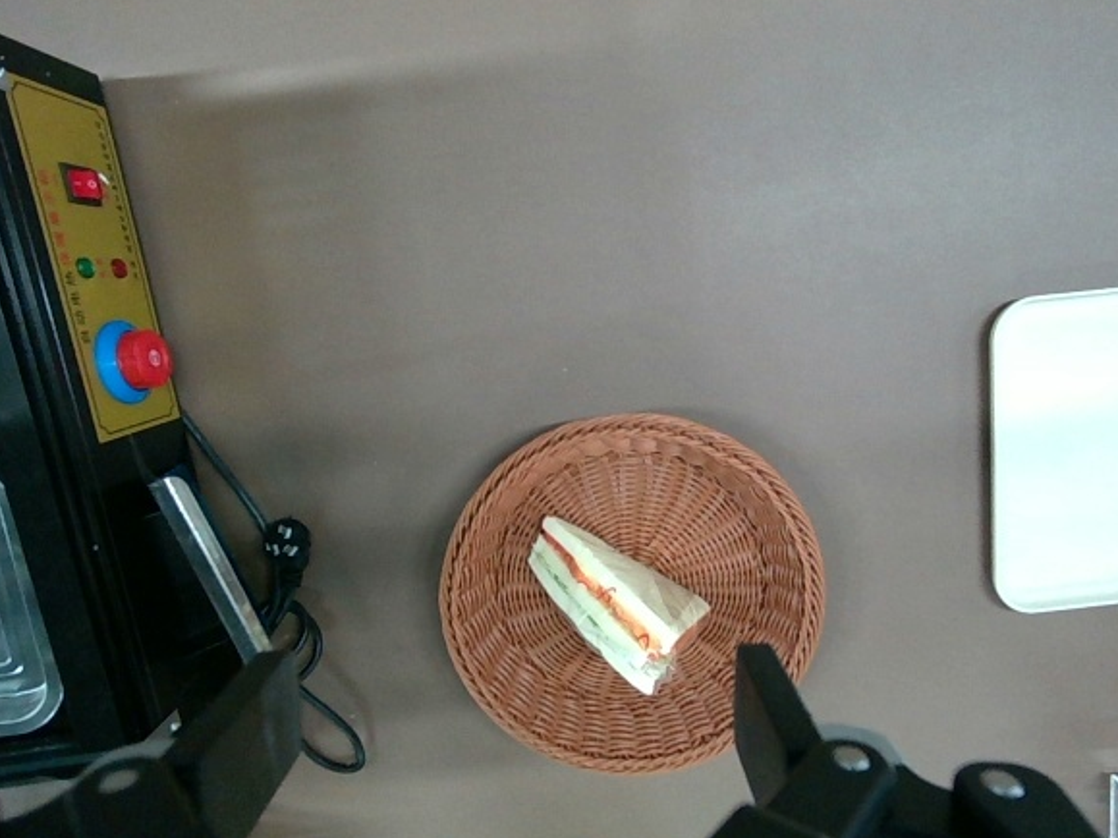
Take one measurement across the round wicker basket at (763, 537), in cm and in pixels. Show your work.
True size ~ 28.9 cm
Edge pixels: (499, 722), (761, 460)
Apparent size = sqrt((761 - 499)**2 + (722 - 460)**2) = 371 px
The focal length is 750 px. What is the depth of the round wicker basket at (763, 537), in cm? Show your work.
Depth = focal length * true size / apparent size = 750 * 28.9 / 371 = 58.4 cm
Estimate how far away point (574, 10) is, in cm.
54.5
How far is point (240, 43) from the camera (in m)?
0.54
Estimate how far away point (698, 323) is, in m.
0.59
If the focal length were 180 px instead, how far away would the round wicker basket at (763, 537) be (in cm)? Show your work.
Depth = focal length * true size / apparent size = 180 * 28.9 / 371 = 14.0 cm
